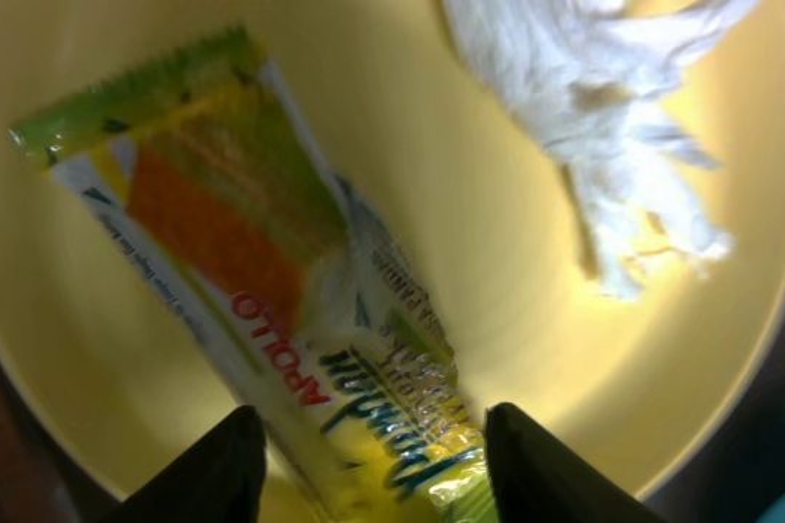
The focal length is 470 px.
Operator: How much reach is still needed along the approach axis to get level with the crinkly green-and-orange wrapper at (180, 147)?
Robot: 1.3 in more.
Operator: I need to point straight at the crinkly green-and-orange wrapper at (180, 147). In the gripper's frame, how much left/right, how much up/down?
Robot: It's 1.6 in left and 2.0 in up in the gripper's frame.
